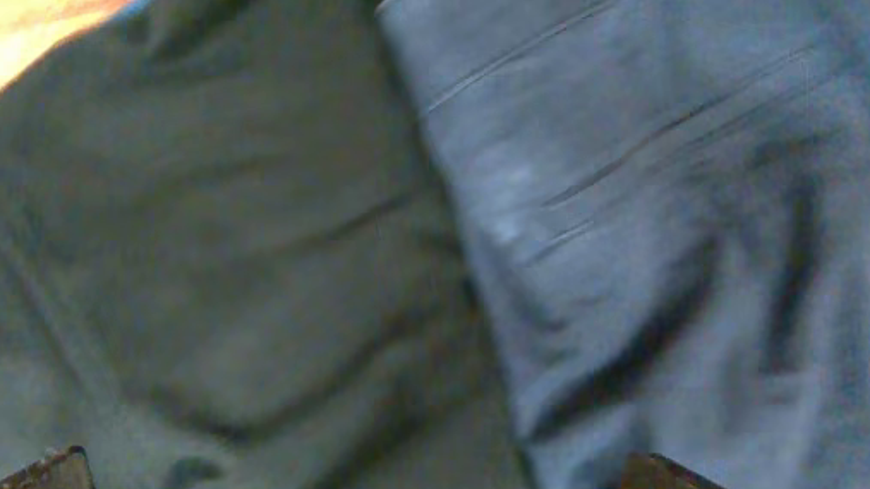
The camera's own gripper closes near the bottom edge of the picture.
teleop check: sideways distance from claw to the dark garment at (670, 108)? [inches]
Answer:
Estimate: 4.4 in to the right.
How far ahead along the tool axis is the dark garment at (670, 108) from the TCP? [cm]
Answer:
14.2 cm.
